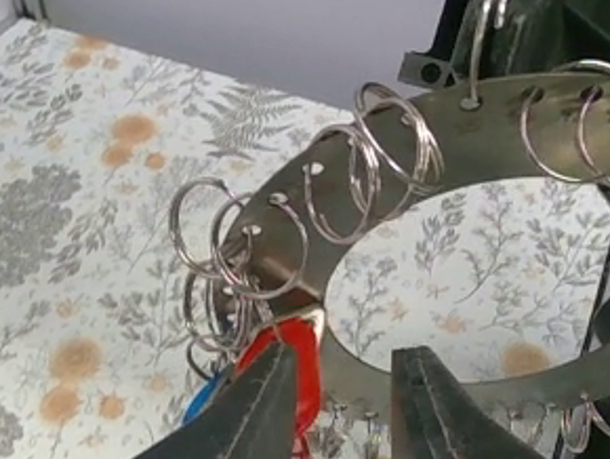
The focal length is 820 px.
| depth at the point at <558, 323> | 67 cm |
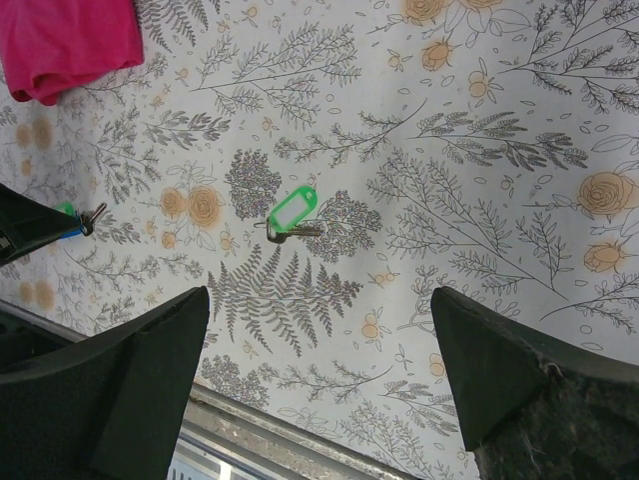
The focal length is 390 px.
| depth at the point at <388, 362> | 31 cm |
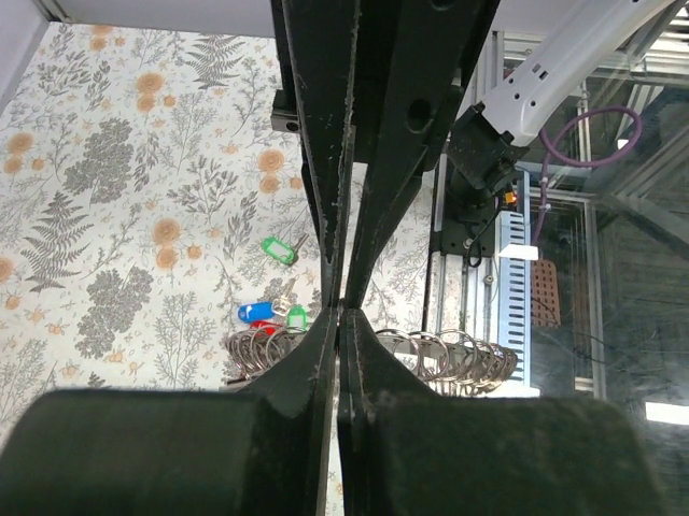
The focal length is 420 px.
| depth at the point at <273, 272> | 56 cm |
